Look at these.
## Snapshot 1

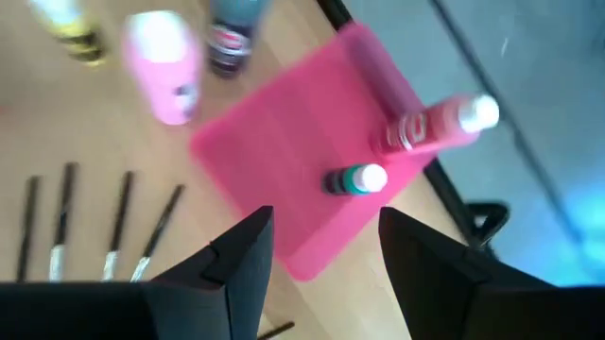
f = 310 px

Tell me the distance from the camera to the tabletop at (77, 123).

Maybe 31.7 centimeters.

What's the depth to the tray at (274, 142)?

Around 38.1 centimeters.

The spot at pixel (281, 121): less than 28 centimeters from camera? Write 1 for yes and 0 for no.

0

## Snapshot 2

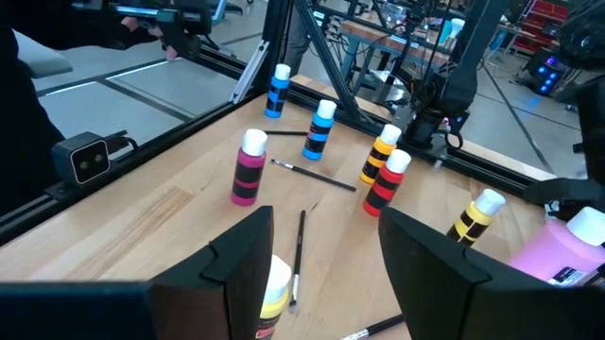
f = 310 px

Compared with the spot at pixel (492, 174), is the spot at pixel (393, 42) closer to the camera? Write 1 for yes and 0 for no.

0

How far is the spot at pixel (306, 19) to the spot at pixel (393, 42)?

Straight line: 128.8 centimeters.

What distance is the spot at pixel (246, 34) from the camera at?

363.0 centimeters from the camera.

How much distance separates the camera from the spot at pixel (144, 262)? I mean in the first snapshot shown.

That's 31.9 centimeters.

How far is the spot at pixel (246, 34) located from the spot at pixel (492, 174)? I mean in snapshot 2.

About 356.3 centimeters, straight-line.

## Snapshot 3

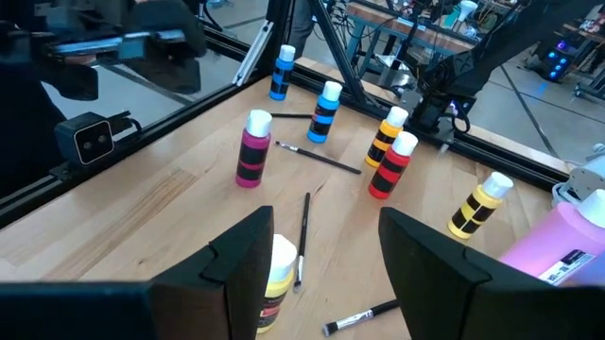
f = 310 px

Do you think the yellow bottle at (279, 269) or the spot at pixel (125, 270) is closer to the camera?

Closer: the yellow bottle at (279, 269)

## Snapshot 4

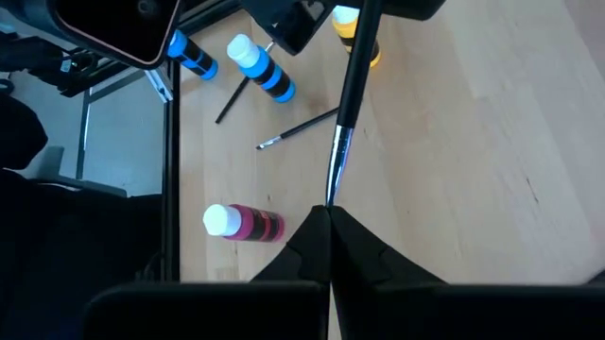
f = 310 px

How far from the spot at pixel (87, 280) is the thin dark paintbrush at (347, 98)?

Roughly 46.7 centimeters in a straight line.

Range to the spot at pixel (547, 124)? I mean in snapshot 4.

That's 26.2 centimeters.

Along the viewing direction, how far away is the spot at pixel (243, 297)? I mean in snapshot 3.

It's about 7.1 centimeters away.

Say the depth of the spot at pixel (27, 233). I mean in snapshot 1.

It's roughly 29.2 centimeters from the lens.

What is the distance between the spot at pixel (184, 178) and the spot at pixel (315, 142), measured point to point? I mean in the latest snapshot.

roughly 20.0 centimeters

